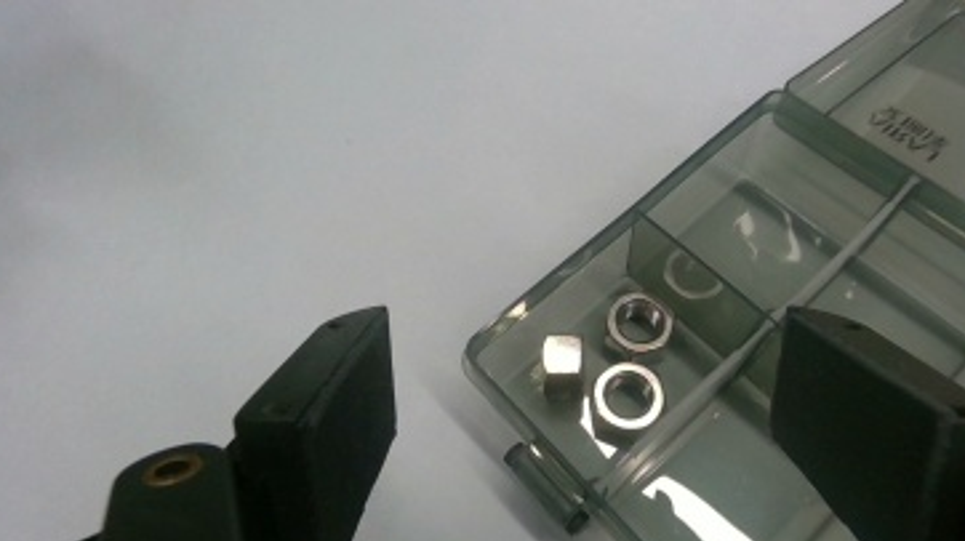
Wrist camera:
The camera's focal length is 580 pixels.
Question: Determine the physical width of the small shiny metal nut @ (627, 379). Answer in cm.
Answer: about 2.1 cm

